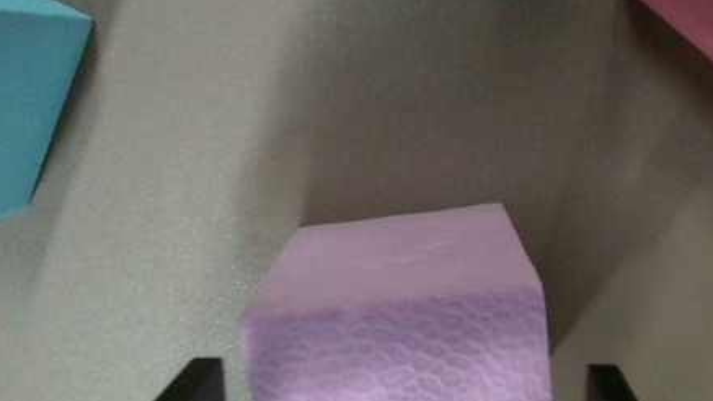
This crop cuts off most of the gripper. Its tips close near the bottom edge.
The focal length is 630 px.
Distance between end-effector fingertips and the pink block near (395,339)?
2.0 inches.
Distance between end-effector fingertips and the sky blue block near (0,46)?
5.0 inches.
